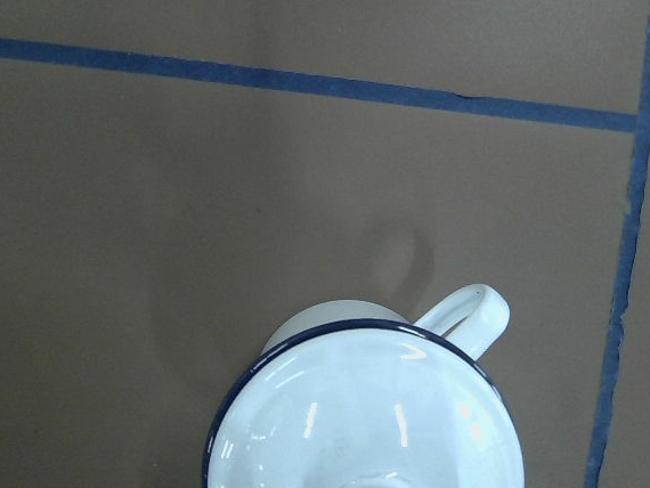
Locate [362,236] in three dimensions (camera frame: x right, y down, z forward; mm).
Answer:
(19, -4, 272)

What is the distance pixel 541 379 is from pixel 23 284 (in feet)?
0.89

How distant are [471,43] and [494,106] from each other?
3.4cm

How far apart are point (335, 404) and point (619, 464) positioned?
0.21 meters

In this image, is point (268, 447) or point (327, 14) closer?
point (268, 447)

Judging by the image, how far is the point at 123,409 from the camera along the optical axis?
272 mm

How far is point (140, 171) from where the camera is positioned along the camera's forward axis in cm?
26.8

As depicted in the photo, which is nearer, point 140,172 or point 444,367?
point 444,367

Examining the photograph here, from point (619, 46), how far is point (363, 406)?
23.4cm

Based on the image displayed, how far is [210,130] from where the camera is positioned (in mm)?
268

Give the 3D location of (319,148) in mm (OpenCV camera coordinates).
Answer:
(-3, -48, 270)

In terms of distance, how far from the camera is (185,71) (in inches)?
10.50

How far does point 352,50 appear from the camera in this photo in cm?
26.9

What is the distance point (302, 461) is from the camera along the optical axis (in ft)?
0.54

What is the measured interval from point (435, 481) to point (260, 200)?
0.16m

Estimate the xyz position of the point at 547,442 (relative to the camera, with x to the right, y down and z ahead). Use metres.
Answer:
(0.120, 0.107, 0.279)

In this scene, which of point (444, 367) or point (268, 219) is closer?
point (444, 367)

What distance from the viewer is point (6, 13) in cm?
26.3

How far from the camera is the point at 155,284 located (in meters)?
0.27

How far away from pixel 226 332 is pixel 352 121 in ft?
0.41

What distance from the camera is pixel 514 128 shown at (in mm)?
273
